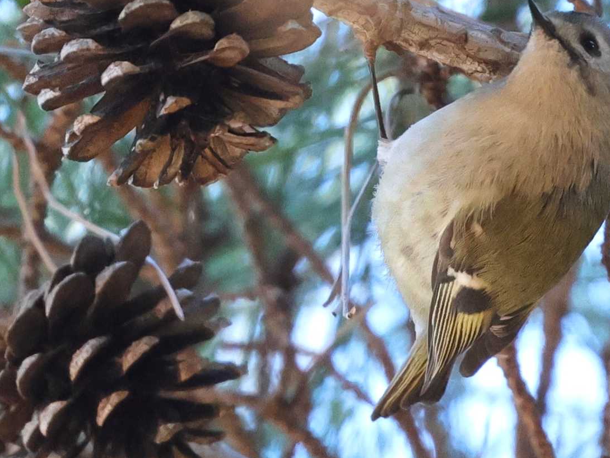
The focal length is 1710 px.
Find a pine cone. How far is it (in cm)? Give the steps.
Location: (173, 49)
Endpoints: (24, 88), (311, 14)
Apparent span = √((311 - 24)² + (88 - 14)²) = 296 px
Actual span ≈ 4.4 cm
Distance from the camera = focal length · actual span / apparent span = 1710 · 4.4 / 296 = 25.4 cm
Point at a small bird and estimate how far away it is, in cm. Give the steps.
Location: (504, 195)
Endpoints: (376, 416), (604, 23)
Apparent span = √((604 - 376)² + (416 - 23)²) = 454 px
Actual span ≈ 9.1 cm
Distance from the camera = focal length · actual span / apparent span = 1710 · 9.1 / 454 = 34.3 cm
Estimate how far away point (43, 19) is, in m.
0.25
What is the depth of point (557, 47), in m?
0.33
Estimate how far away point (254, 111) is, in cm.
26.3
